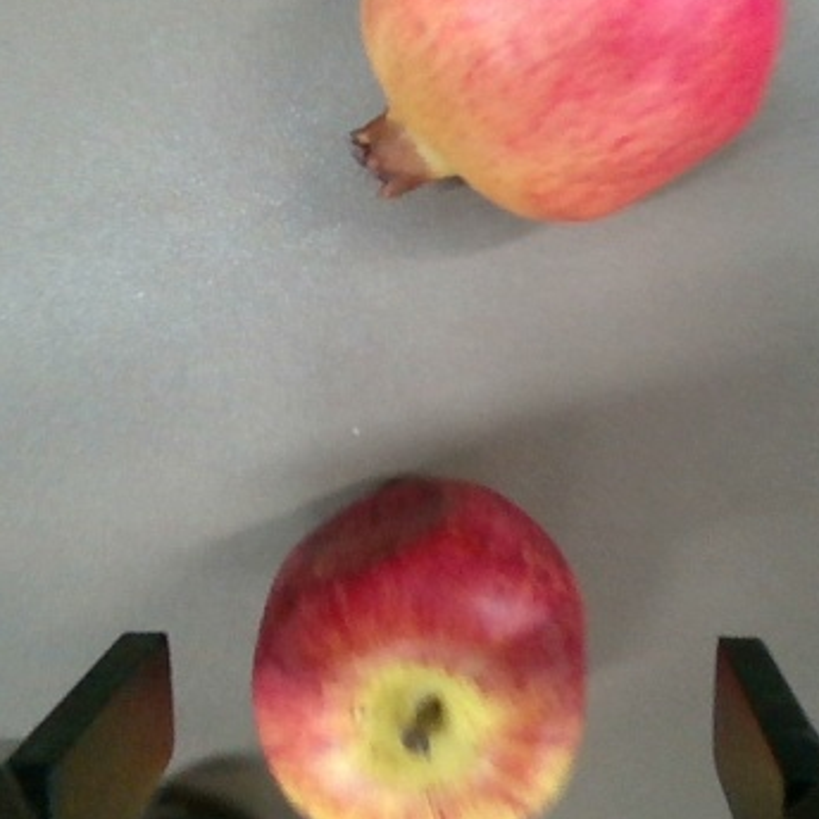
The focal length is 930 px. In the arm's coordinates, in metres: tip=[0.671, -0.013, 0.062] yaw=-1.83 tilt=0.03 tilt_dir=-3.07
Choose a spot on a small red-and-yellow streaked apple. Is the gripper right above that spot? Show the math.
Small red-and-yellow streaked apple: pixel (424, 670)
Spot straight below the gripper: (443, 675)
Gap right in the image ≈ -0.003 m
Gap up in the image ≈ 0.001 m
Image right, in the arm's axes = (cos(yaw), sin(yaw)) = (cos(-1.83), sin(-1.83)) = (-0.256, -0.967)
Image up, in the arm's axes = (-sin(yaw), cos(yaw)) = (0.967, -0.256)
Move = gap right * image right + gap up * image up = -0.003 * (-0.256, -0.967) + 0.001 * (0.967, -0.256) = (0.002, 0.003) m
Target = tip + move = (0.671, -0.013) + (0.002, 0.003) = (0.673, -0.010) m
Length of the move = sqrt(0.002^2 + 0.003^2) = 0.004 m
Lined up (within 0.02 m)? 0.004 < 0.02, so yes
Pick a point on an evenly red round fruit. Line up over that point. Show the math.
Evenly red round fruit: pixel (570, 1)
Spot straight below the gripper: (443, 675)
Gap right in the image ≈ 0.024 m
Gap up in the image ≈ 0.115 m
Image right, in the arm's axes = (cos(yaw), sin(yaw)) = (cos(-1.83), sin(-1.83)) = (-0.256, -0.967)
Image up, in the arm's axes = (-sin(yaw), cos(yaw)) = (0.967, -0.256)
Move = gap right * image right + gap up * image up = 0.024 * (-0.256, -0.967) + 0.115 * (0.967, -0.256) = (0.105, -0.053) m
Target = tip + move = (0.671, -0.013) + (0.105, -0.053) = (0.776, -0.066) m
Length of the move = sqrt(0.105^2 + (-0.053)^2) = 0.118 m
Already lined up (within 0.02 m)? 0.118 >= 0.02, so no
